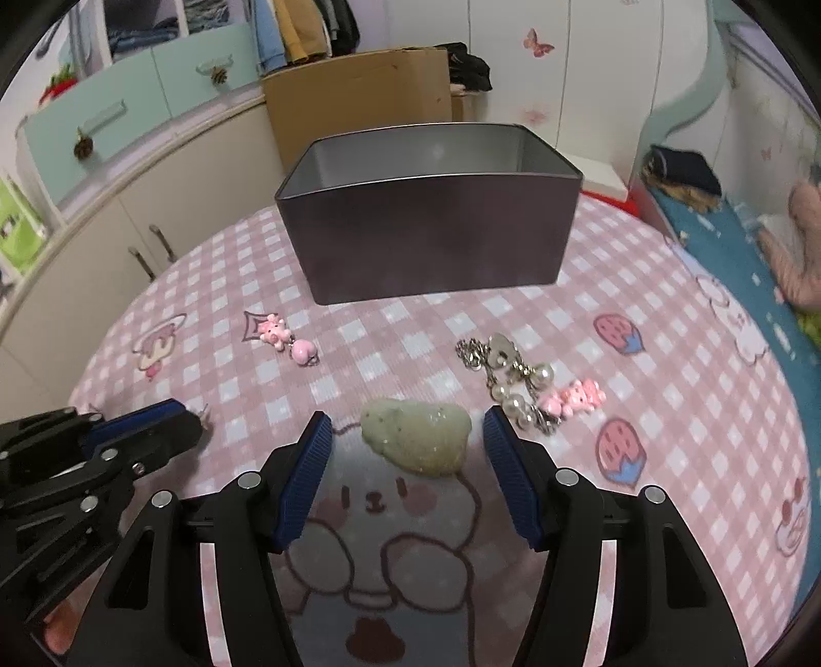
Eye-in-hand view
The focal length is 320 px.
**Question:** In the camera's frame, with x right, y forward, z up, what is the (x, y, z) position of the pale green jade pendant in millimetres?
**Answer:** [5, 115, -37]

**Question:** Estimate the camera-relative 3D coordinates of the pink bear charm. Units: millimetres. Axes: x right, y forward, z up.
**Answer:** [-66, 159, 3]

